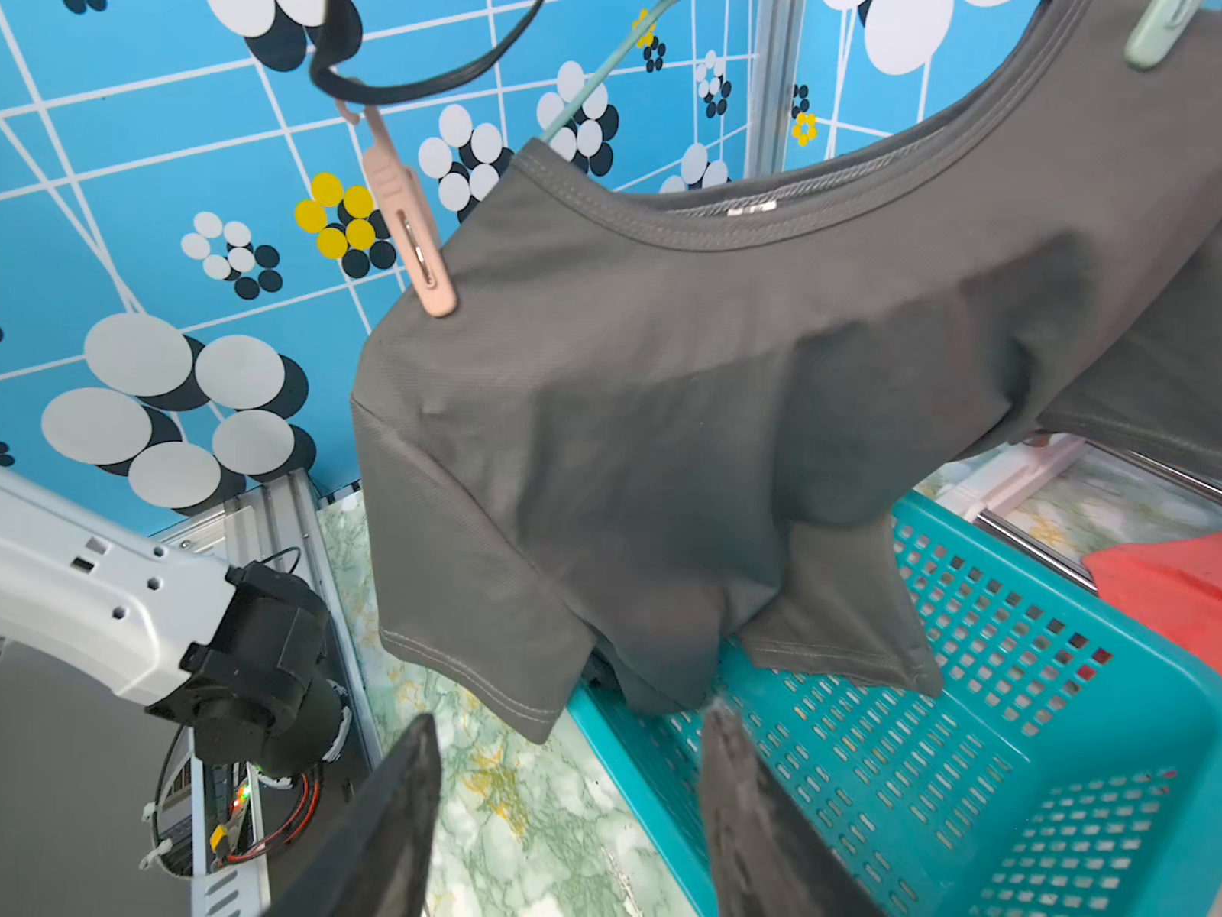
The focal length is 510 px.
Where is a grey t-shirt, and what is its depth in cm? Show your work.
Position in the image: (647, 441)
Endpoints: (356, 424), (1129, 328)
Apparent span = √((1129 - 356)² + (424 - 328)²) = 779 px
True span ≈ 34.7 cm
Distance from the camera = focal length · true span / apparent span = 510 · 34.7 / 779 = 22.7 cm
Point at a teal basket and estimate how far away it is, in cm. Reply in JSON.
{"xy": [1044, 794], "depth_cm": 30.3}
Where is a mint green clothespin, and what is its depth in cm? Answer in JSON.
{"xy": [1151, 43], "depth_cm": 18.3}
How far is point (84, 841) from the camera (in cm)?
35.2
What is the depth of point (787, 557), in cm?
34.4
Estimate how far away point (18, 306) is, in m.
0.431
